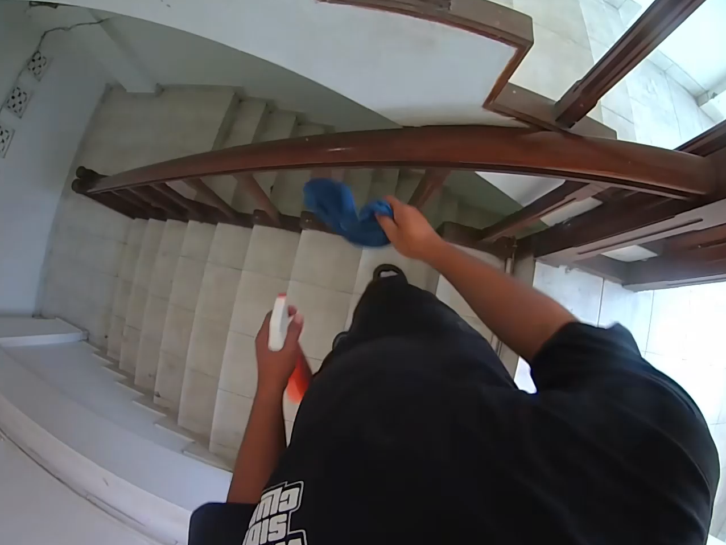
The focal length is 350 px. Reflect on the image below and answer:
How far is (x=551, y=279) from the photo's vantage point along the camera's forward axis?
1.112m

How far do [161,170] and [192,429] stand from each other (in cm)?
144.0

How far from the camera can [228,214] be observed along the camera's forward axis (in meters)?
1.766

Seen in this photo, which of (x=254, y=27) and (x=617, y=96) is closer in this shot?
(x=254, y=27)

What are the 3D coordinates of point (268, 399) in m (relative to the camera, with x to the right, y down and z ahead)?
(-0.145, 0.196, 0.504)

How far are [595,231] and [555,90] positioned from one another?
43.6cm

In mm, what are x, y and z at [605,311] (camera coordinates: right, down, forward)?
(924, 142, 1095)

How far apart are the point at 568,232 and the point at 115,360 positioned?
3162 mm

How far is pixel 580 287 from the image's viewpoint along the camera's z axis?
1.093 meters

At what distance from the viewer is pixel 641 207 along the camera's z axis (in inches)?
25.84

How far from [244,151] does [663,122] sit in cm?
207.5

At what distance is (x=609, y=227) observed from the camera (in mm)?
778

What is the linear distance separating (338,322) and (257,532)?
1.287 meters

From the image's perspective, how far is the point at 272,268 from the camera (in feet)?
5.550

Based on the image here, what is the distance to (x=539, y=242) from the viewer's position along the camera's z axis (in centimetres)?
106.0

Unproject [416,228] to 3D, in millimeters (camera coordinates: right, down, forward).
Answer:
(86, -70, 551)

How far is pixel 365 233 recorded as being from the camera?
1.994 ft

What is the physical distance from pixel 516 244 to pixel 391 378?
1.071 meters

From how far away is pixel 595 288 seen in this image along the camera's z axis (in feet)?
3.600
